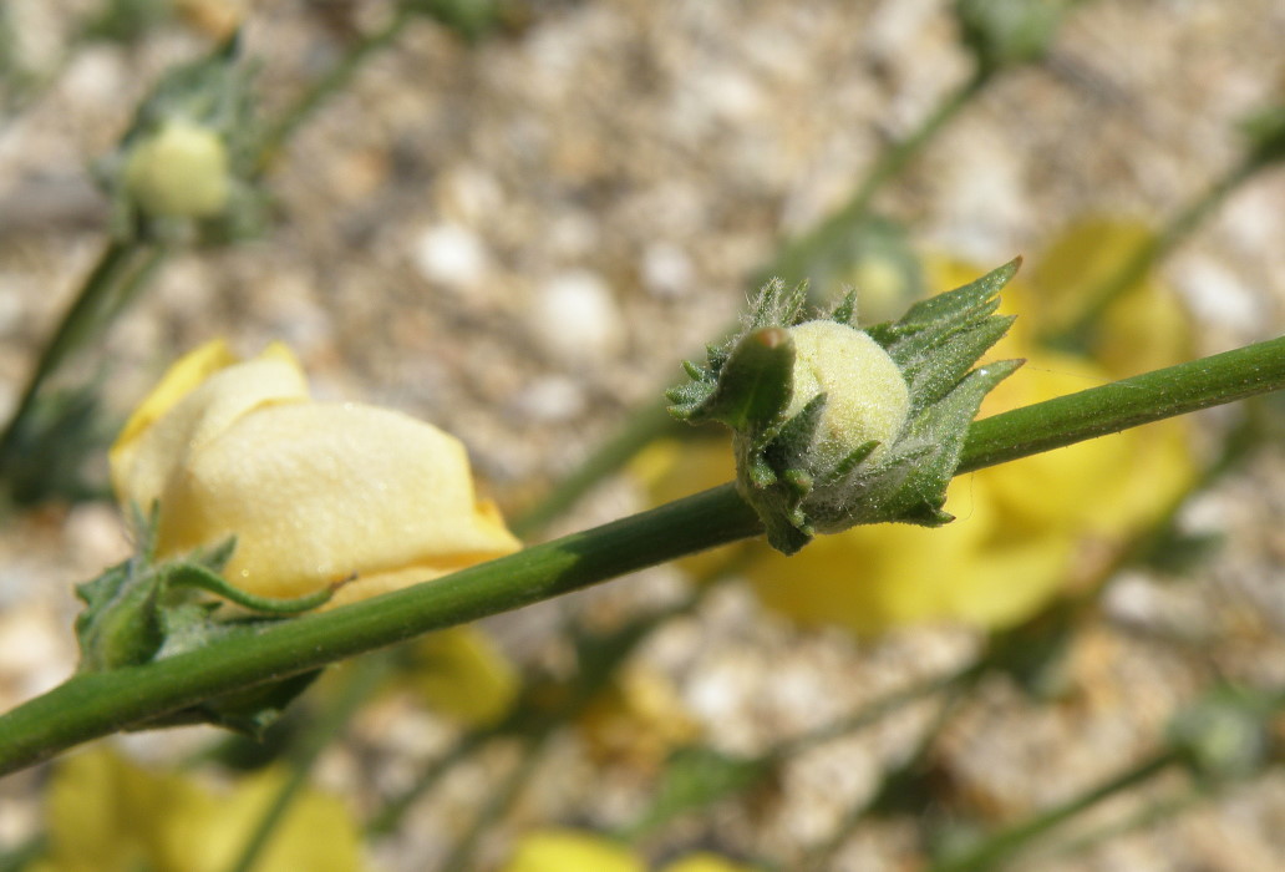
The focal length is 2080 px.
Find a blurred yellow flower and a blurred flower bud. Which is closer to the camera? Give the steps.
Blurred yellow flower: at (1009, 498), depth ≈ 12.5 cm
Blurred flower bud: at (298, 481), depth ≈ 8.5 cm
Compare the depths: 8.5 < 12.5
Closer to the camera: blurred flower bud
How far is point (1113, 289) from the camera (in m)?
0.140
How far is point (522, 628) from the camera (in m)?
0.173
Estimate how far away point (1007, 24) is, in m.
0.130
